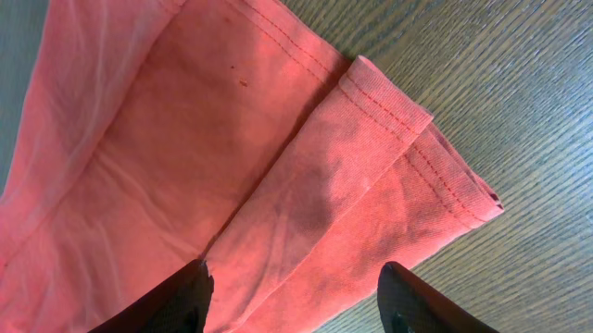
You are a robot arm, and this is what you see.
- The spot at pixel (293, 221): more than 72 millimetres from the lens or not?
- yes
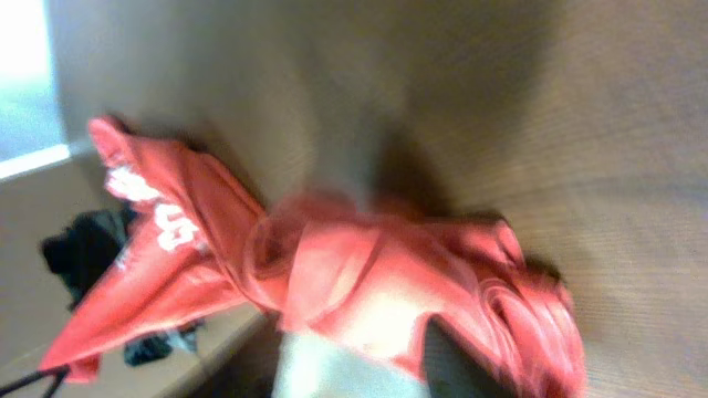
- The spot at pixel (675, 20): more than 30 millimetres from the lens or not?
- yes
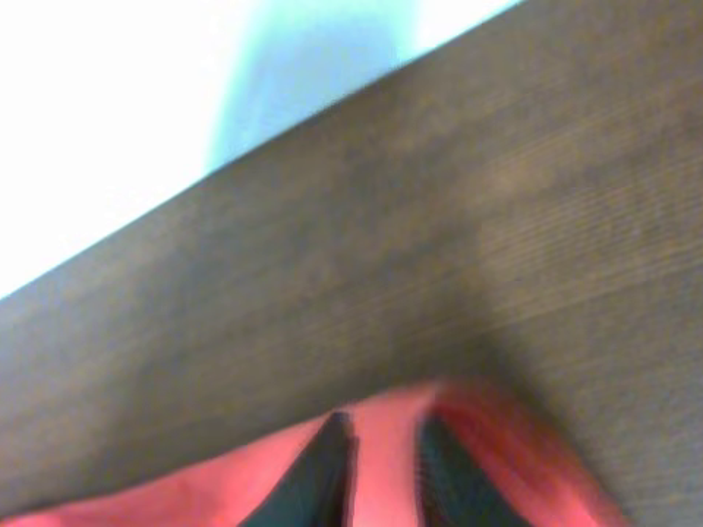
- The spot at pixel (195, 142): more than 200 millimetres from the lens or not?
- yes
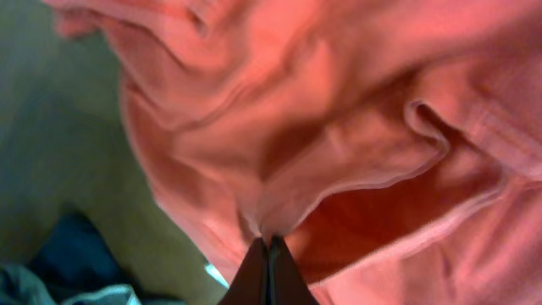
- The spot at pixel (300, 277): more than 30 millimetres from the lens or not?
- yes
